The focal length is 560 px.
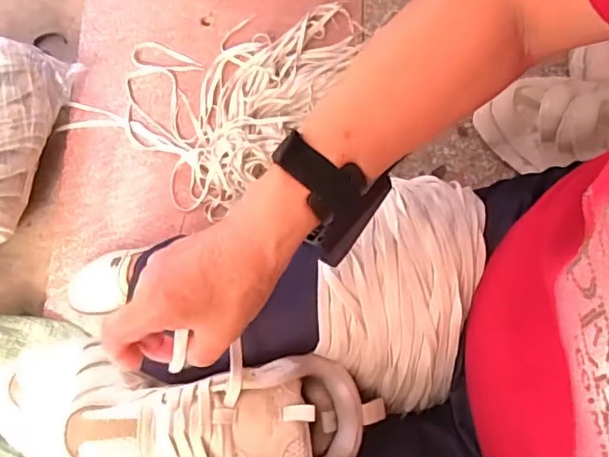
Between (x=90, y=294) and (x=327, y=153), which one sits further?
(x=90, y=294)

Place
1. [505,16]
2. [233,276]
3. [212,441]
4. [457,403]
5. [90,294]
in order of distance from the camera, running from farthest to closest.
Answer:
1. [90,294]
2. [457,403]
3. [212,441]
4. [233,276]
5. [505,16]

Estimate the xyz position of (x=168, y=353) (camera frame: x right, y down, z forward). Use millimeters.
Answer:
(-89, 82, 367)

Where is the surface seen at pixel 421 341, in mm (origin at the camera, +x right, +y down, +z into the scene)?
(85, 83, 407)

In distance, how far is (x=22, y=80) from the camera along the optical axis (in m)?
0.858

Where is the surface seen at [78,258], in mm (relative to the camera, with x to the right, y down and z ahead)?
(-357, 47, 884)

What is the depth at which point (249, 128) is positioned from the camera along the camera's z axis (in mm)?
903

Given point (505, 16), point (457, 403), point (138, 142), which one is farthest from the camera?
point (138, 142)

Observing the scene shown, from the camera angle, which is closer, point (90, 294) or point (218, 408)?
point (218, 408)

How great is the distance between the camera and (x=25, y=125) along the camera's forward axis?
2.790 ft

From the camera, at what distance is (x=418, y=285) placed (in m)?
0.402

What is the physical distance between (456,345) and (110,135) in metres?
0.729

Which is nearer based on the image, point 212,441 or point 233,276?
point 233,276

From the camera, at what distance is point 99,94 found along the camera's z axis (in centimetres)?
96.1

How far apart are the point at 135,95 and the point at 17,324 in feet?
1.365

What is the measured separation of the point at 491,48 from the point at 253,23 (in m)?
0.787

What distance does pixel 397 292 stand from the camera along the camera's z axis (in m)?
0.405

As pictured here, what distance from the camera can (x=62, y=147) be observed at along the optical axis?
937 mm

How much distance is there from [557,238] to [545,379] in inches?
3.00

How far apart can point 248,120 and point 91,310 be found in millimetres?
385

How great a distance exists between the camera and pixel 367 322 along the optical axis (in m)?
0.405

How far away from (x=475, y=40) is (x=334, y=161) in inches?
3.81

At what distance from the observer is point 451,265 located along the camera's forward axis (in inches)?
15.81
